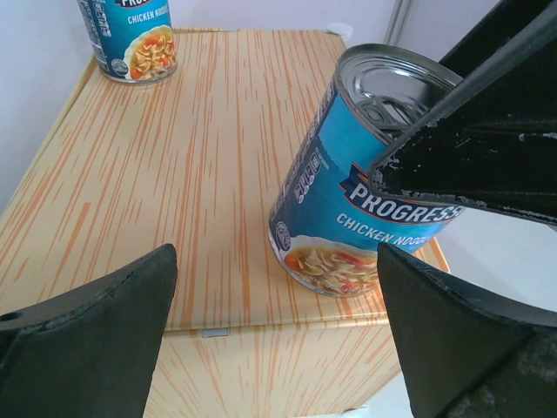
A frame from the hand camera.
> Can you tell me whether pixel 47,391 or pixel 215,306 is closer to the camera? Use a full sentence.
The nearer to the camera, of pixel 47,391 and pixel 215,306, is pixel 47,391.
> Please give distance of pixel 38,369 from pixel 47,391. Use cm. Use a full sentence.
Pixel 47,391 lies at a distance from pixel 38,369 of about 0.7 cm.
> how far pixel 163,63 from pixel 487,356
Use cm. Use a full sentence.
From pixel 163,63 to pixel 487,356 it is 38.7 cm.
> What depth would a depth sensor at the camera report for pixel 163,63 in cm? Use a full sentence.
Pixel 163,63 is at a depth of 36.2 cm.
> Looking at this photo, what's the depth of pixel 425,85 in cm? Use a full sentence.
The camera sees pixel 425,85 at a depth of 14.6 cm.
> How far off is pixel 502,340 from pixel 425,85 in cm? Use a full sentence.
Taking depth into account, pixel 425,85 and pixel 502,340 are 11.5 cm apart.
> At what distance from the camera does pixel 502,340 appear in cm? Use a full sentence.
The camera sees pixel 502,340 at a depth of 6.5 cm.
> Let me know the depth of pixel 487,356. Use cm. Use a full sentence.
In this image, the depth of pixel 487,356 is roughly 7.0 cm.
